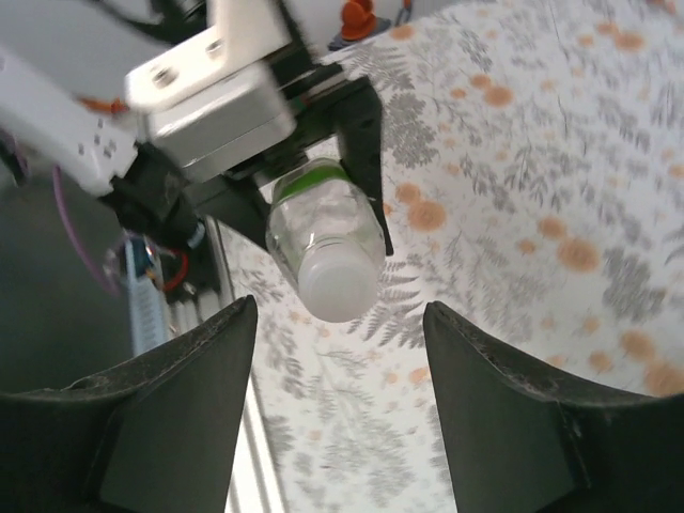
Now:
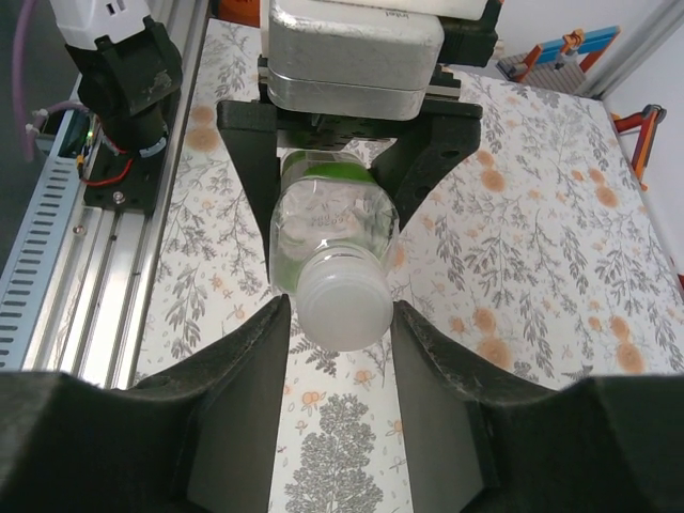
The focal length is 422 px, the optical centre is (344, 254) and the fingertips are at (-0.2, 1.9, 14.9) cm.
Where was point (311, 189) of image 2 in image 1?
[284, 210]
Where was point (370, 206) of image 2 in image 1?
[334, 197]
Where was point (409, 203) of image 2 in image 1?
[372, 174]
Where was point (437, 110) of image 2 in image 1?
[332, 101]
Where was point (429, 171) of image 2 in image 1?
[366, 143]
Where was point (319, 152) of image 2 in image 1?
[291, 172]
